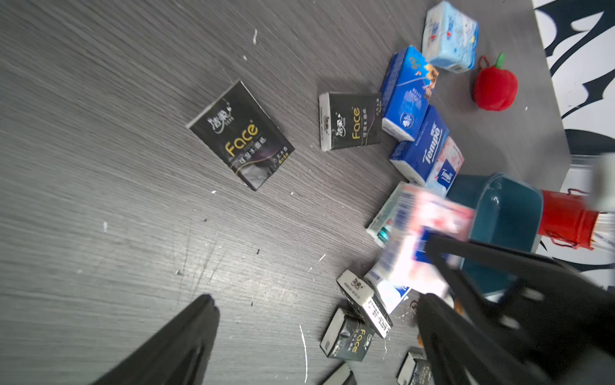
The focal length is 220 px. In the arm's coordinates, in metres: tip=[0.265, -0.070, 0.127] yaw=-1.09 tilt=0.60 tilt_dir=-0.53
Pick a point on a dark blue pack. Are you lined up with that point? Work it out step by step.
Dark blue pack: at (407, 94)
Spot straight below the gripper: (249, 228)
Gap right in the image ~ 0.154 m
Gap up in the image ~ 0.115 m
Image right, in the arm's axes = (cos(yaw), sin(yaw)) = (cos(-1.09), sin(-1.09)) = (0.462, -0.887)
Image up, in the arm's axes = (-sin(yaw), cos(yaw)) = (0.887, 0.462)
Move = gap right * image right + gap up * image up = 0.154 * (0.462, -0.887) + 0.115 * (0.887, 0.462) = (0.173, -0.083) m
Target = tip + move = (0.265, -0.070) + (0.173, -0.083) = (0.438, -0.153) m
Distance to move = sqrt(0.173**2 + (-0.083)**2) = 0.192 m
Lined up (within 0.02 m)? 0.192 >= 0.02, so no
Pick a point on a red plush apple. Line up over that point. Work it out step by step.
Red plush apple: at (495, 85)
Spot straight below the gripper: (249, 228)
Gap right in the image ~ 0.334 m
Gap up in the image ~ 0.146 m
Image right, in the arm's axes = (cos(yaw), sin(yaw)) = (cos(-1.09), sin(-1.09)) = (0.462, -0.887)
Image up, in the arm's axes = (-sin(yaw), cos(yaw)) = (0.887, 0.462)
Move = gap right * image right + gap up * image up = 0.334 * (0.462, -0.887) + 0.146 * (0.887, 0.462) = (0.284, -0.229) m
Target = tip + move = (0.265, -0.070) + (0.284, -0.229) = (0.549, -0.299) m
Distance to move = sqrt(0.284**2 + (-0.229)**2) = 0.365 m
Lined up already (within 0.02 m)? 0.365 >= 0.02, so no
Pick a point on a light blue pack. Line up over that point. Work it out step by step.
Light blue pack: at (449, 37)
Spot straight below the gripper: (249, 228)
Gap right in the image ~ 0.213 m
Gap up in the image ~ 0.177 m
Image right, in the arm's axes = (cos(yaw), sin(yaw)) = (cos(-1.09), sin(-1.09)) = (0.462, -0.887)
Image up, in the arm's axes = (-sin(yaw), cos(yaw)) = (0.887, 0.462)
Move = gap right * image right + gap up * image up = 0.213 * (0.462, -0.887) + 0.177 * (0.887, 0.462) = (0.255, -0.107) m
Target = tip + move = (0.265, -0.070) + (0.255, -0.107) = (0.520, -0.177) m
Distance to move = sqrt(0.255**2 + (-0.107)**2) = 0.277 m
Lined up already (within 0.02 m)? 0.277 >= 0.02, so no
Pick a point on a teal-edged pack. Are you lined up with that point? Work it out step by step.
Teal-edged pack: at (386, 213)
Spot straight below the gripper: (249, 228)
Gap right in the image ~ 0.155 m
Gap up in the image ~ -0.006 m, ignoring height (the point only appears above the landing spot because of the viewpoint)
Image right, in the arm's axes = (cos(yaw), sin(yaw)) = (cos(-1.09), sin(-1.09)) = (0.462, -0.887)
Image up, in the arm's axes = (-sin(yaw), cos(yaw)) = (0.887, 0.462)
Move = gap right * image right + gap up * image up = 0.155 * (0.462, -0.887) + (-0.006) * (0.887, 0.462) = (0.066, -0.140) m
Target = tip + move = (0.265, -0.070) + (0.066, -0.140) = (0.331, -0.210) m
Distance to move = sqrt(0.066**2 + (-0.140)**2) = 0.155 m
Lined up (within 0.02 m)? 0.155 >= 0.02, so no
